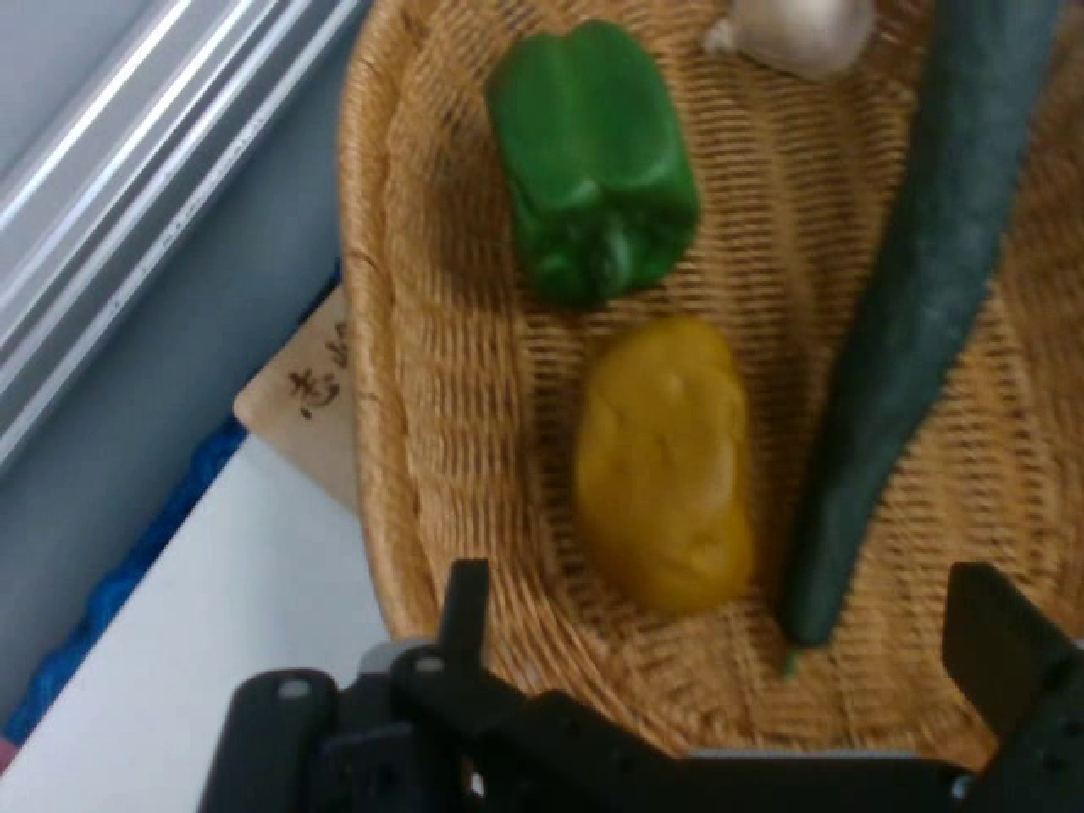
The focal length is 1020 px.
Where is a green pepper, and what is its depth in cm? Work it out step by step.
Position in the image: (585, 119)
Opposite edges: (562, 37), (624, 292)
Apparent size = √((624 - 562)² + (292 - 37)²) = 262 px
Real size ≈ 8.8 cm
Depth = focal length × real size / apparent size = 1020 × 8.8 / 262 = 34.3 cm
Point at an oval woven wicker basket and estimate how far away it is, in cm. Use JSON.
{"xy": [468, 368], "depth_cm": 36.3}
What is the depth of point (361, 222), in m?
0.315
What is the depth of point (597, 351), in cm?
32.6
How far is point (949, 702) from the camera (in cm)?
32.0
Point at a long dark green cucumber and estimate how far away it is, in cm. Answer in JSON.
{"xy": [984, 77], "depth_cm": 30.8}
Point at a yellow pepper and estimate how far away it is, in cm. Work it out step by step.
Position in the image: (661, 441)
Opposite edges: (654, 322), (668, 613)
Apparent size = √((668 - 654)² + (613 - 322)²) = 291 px
Real size ≈ 9.0 cm
Depth = focal length × real size / apparent size = 1020 × 9.0 / 291 = 31.5 cm
